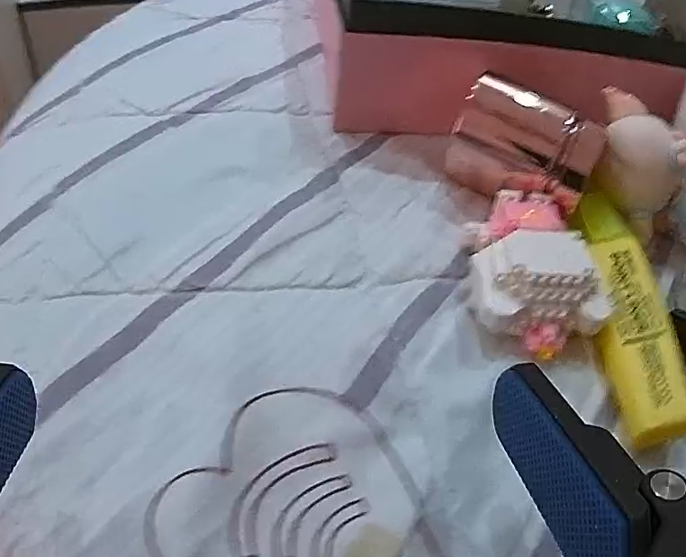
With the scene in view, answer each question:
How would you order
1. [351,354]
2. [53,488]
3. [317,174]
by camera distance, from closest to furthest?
[53,488]
[351,354]
[317,174]

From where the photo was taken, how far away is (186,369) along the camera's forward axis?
0.483ft

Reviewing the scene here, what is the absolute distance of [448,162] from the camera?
0.663 feet

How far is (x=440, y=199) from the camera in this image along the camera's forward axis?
0.204 meters

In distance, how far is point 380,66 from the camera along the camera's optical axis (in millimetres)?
204

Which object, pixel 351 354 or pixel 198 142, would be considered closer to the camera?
pixel 351 354

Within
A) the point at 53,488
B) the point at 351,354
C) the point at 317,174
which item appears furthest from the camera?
the point at 317,174

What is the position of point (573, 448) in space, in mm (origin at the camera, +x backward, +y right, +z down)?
(-86, 40, 30)

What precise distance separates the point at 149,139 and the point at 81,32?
3.313 ft

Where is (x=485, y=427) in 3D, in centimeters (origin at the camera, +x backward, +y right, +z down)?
(-14.6, 4.0, 4.1)

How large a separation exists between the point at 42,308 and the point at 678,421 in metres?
0.190

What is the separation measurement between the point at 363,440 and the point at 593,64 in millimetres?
179

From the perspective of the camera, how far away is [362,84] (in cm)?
21.0

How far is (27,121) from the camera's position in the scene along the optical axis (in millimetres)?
212

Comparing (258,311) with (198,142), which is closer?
(258,311)

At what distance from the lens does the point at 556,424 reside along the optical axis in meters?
0.093

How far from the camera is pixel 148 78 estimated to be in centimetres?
23.8

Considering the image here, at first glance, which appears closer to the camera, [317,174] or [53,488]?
[53,488]

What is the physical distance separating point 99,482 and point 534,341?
0.414 ft

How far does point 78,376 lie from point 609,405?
0.507 ft

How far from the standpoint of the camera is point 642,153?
182mm

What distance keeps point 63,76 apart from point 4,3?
3.020ft

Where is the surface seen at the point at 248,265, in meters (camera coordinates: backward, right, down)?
(-0.173, -0.030, -0.004)
